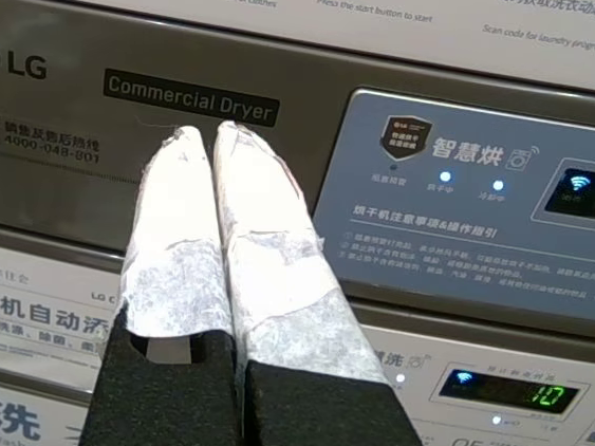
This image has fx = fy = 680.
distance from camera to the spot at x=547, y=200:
13.1 inches
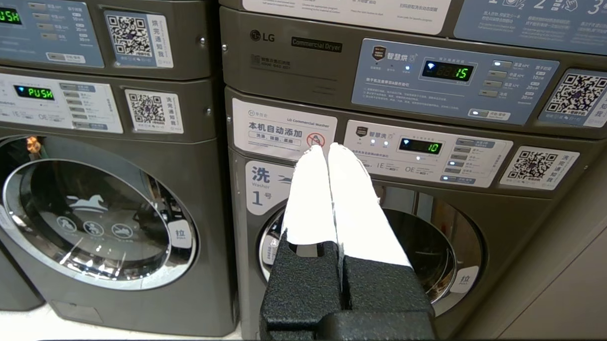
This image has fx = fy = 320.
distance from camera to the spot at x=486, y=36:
17.6 inches
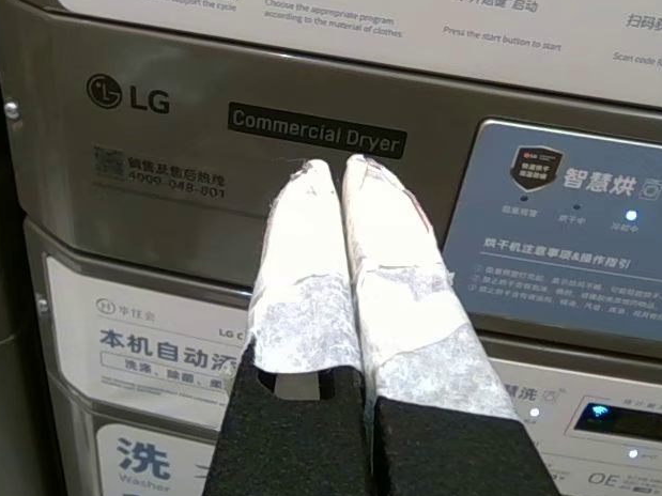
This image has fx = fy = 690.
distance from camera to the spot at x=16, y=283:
18.0 inches
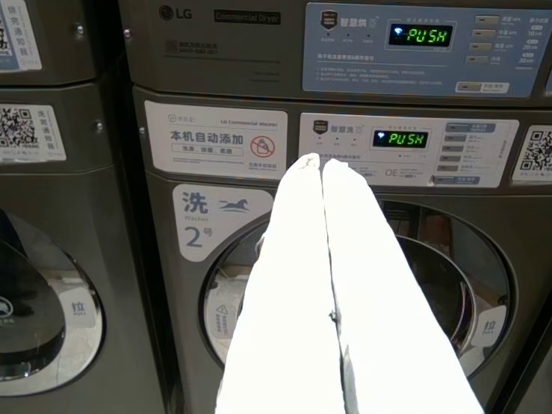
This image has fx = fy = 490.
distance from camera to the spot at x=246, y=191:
27.7 inches
